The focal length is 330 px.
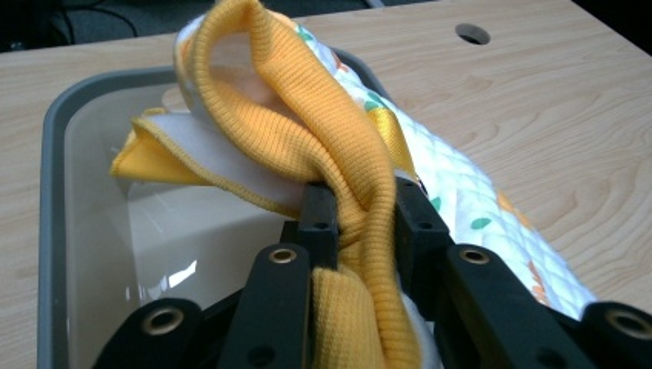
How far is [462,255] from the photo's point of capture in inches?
2.82

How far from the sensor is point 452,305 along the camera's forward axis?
2.80 inches

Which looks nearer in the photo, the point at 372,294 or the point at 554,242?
the point at 372,294

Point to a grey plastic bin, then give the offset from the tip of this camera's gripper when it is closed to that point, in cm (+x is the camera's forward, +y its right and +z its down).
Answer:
[54, 154], offset (5.5, -14.8, -2.3)

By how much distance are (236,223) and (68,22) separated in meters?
1.590

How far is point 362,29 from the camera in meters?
0.417

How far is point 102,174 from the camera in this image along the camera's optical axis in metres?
0.215

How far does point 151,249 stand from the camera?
228mm

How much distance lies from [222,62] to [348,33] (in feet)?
1.162

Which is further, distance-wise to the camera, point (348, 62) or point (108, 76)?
point (348, 62)

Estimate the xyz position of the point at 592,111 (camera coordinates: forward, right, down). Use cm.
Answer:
(39.3, 31.6, -8.7)

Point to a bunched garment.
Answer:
(462, 191)

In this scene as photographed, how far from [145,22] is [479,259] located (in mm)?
1726

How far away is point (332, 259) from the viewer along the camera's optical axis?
81mm

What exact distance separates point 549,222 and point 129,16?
5.630ft

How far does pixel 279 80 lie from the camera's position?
9.7cm

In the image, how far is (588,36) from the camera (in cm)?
49.2

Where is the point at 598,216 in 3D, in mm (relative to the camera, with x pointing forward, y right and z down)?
(305, 252, 29)

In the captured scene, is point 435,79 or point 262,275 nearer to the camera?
point 262,275
